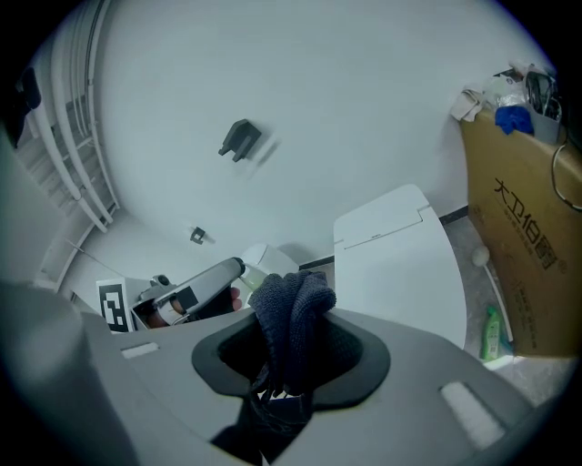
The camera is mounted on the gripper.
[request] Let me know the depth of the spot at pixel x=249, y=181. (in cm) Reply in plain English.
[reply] Its depth is about 73.5 centimetres.
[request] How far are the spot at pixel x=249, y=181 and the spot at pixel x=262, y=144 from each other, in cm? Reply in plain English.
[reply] I'd say 23.6 centimetres.
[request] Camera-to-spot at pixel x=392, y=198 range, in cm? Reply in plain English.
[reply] Looks like 47.2 centimetres.
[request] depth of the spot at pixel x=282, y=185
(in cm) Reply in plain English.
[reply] It's about 71.6 centimetres away.
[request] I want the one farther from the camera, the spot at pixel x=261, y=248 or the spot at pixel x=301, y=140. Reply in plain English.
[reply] The spot at pixel x=261, y=248 is farther.
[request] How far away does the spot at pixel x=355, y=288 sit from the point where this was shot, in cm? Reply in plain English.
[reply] Close to 42.7 centimetres.
